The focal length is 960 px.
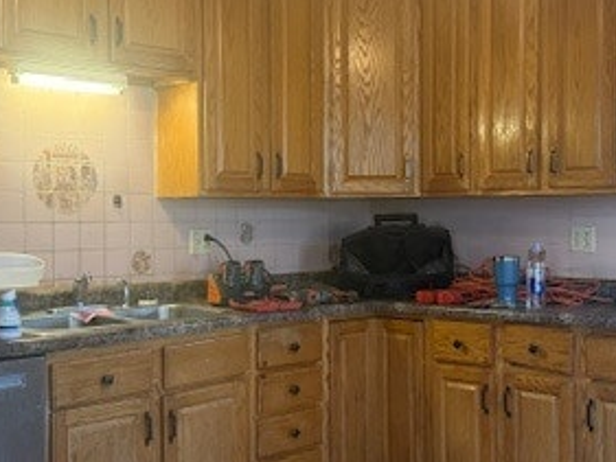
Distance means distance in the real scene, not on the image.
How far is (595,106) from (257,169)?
4.44ft

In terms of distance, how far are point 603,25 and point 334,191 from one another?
51.4 inches

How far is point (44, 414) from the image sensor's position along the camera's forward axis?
2.95 m

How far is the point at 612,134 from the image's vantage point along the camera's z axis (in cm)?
348

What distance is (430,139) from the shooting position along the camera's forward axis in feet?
13.7

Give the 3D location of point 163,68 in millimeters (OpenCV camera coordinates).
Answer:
(-543, -610, 3620)

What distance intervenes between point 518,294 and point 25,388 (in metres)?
2.01

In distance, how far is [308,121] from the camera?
4090mm

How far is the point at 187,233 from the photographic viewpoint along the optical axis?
406cm

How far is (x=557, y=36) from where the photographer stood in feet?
12.1

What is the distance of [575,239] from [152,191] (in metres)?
1.79

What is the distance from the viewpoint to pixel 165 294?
3917 mm

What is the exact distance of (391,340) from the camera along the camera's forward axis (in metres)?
3.98

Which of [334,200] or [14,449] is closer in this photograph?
[14,449]

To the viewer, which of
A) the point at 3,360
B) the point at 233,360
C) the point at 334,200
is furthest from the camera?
the point at 334,200

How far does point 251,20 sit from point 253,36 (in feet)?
0.20

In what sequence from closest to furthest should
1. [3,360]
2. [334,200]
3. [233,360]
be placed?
1. [3,360]
2. [233,360]
3. [334,200]

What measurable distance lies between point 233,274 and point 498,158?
119cm

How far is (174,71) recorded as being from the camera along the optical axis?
3657mm

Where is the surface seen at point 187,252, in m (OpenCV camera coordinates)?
(-0.51, 0.09, 4.06)

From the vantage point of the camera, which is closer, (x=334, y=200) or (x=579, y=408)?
(x=579, y=408)

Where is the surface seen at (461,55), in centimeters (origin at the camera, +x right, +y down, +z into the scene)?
(65, -74, 404)

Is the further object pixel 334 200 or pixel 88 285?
pixel 334 200
